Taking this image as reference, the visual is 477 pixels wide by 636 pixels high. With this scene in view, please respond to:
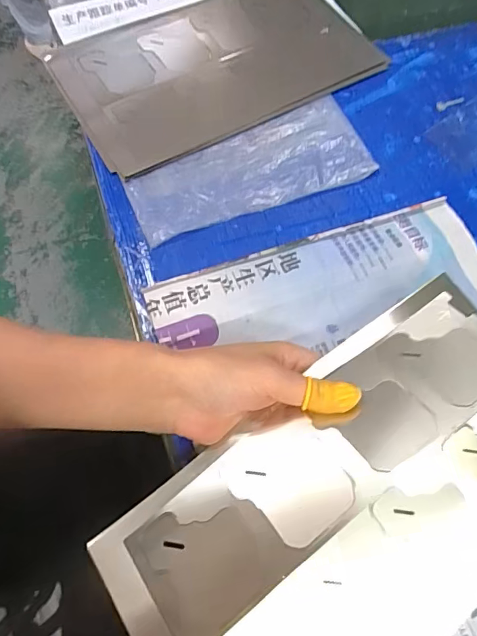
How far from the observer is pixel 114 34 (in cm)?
47.1

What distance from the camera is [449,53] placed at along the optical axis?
0.476 metres

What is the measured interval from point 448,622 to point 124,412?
23.6 cm

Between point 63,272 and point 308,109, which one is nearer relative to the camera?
point 308,109

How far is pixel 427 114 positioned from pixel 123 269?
0.331 meters

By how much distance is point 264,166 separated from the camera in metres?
0.404

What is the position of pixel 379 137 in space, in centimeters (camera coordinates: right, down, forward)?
(13.6, -17.4, 42.9)

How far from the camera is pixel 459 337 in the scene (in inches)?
11.98

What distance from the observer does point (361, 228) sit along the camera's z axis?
15.14 inches

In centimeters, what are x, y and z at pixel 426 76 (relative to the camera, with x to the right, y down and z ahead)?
(19.7, -25.4, 46.3)

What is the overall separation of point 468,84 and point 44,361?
47.9cm

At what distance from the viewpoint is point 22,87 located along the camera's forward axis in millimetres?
1497

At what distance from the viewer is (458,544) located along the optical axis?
29.2 centimetres

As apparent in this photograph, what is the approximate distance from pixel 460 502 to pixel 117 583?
221 millimetres

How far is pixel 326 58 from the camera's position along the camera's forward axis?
1.537 feet

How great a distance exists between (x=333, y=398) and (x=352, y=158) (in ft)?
0.801

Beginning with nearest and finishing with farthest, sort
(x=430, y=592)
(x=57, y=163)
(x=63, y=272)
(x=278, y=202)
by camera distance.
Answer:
(x=430, y=592) → (x=278, y=202) → (x=63, y=272) → (x=57, y=163)

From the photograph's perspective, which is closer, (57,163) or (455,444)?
(455,444)

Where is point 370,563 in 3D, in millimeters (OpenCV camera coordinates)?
(85, 158, 296)

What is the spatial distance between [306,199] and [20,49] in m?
1.597

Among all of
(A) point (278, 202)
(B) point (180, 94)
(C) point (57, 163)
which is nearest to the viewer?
(A) point (278, 202)

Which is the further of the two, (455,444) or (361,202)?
(361,202)

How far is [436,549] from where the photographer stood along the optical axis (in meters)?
0.291
